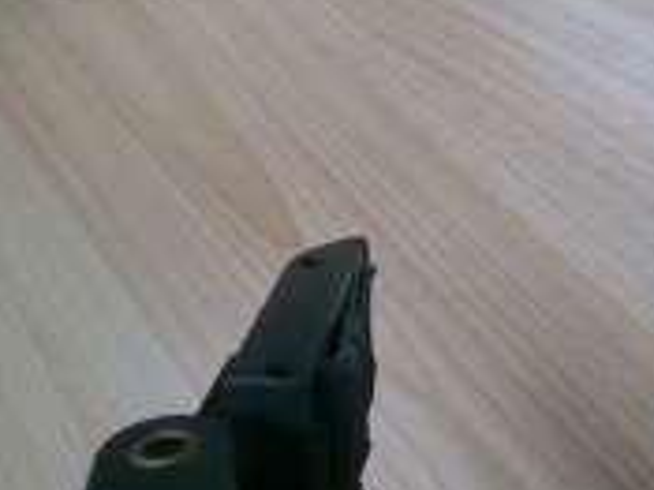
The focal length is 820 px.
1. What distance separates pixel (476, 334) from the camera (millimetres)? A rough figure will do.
161 millimetres
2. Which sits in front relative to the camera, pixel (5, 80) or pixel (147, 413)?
pixel (147, 413)
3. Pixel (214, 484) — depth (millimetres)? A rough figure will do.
65 millimetres
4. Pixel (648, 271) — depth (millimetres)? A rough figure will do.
149 millimetres
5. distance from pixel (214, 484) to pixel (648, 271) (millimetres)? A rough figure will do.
111 millimetres
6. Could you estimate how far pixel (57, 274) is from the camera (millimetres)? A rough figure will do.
226 millimetres
